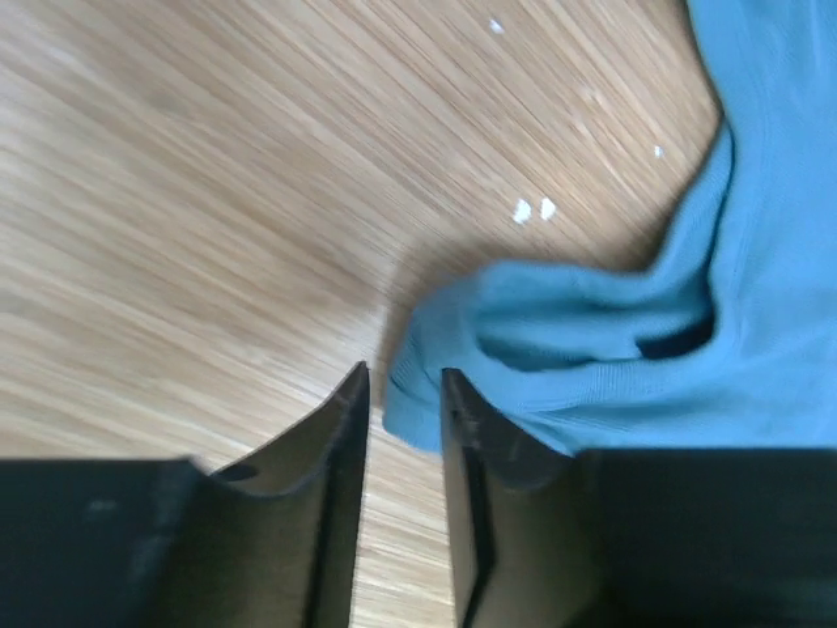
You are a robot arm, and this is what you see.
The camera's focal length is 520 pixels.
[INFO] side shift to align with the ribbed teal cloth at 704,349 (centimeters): 12 right
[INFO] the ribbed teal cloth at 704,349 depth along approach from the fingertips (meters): 0.04
